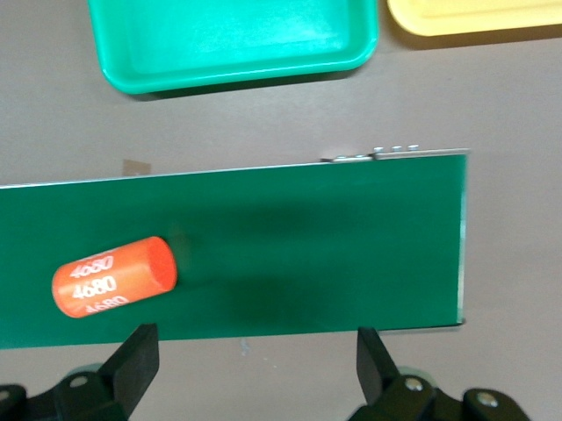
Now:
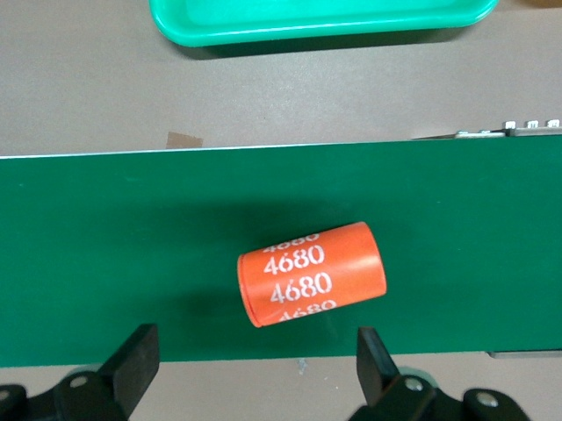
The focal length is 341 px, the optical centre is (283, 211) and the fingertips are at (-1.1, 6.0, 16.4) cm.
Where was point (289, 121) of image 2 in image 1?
[220, 147]
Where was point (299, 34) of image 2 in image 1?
[223, 80]
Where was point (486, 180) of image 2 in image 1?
[360, 193]
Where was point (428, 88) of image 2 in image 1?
[331, 116]
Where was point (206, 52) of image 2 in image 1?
[149, 95]
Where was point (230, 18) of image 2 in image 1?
[166, 68]
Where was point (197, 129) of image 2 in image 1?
[146, 156]
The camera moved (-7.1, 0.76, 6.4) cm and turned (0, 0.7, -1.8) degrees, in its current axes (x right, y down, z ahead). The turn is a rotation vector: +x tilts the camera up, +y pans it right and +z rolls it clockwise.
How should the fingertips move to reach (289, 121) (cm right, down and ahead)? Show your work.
In image 1: (220, 147)
Lens distortion: small
Corrected for the turn = (220, 147) rotated by (0, -0.7, 1.8) degrees = (218, 145)
Shift in x = 218 − 289 = -71 px
Pixels from centre = 218 − 283 = -65 px
Depth = (focal length × move right − pixels from centre × move ahead) ÷ shift = (341 × (-7.1) − (-65) × 6.4) ÷ (-71) = (-2421.1 − (-416)) ÷ (-71) = -2005.1 ÷ (-71) = 28.2 cm
Right of the camera = (x − centre x) × depth ÷ focal length = (289 − 283) × 28.2 ÷ 341 = 0.5 cm
Down from the camera = (y − centre y) × depth ÷ focal length = (121 − 211) × 28.2 ÷ 341 = -7.4 cm
Offset = (right, down, depth) − fingertips = (0.5, -7.4, 28.2) − (-1.1, 6.0, 16.4) = (1.6, -13.4, 11.8) cm
Between the fingers? no
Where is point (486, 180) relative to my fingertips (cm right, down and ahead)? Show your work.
In image 1: (360, 193)
Lens distortion: small
Corrected for the turn = (360, 193) rotated by (0, -0.7, 1.8) degrees = (356, 195)
Shift in x = 356 − 486 = -130 px
Pixels from centre = 356 − 283 = 73 px
Depth = (focal length × move right − pixels from centre × move ahead) ÷ shift = (341 × (-7.1) − 73 × 6.4) ÷ (-130) = (-2421.1 − 467.2) ÷ (-130) = -2888.3 ÷ (-130) = 22.2 cm
Right of the camera ≈ 13.4 cm
Down from the camera ≈ -2.1 cm
Offset = (right, down, depth) − fingertips = (13.4, -2.1, 22.2) − (-1.1, 6.0, 16.4) = (14.5, -8.1, 5.8) cm
Between the fingers? no
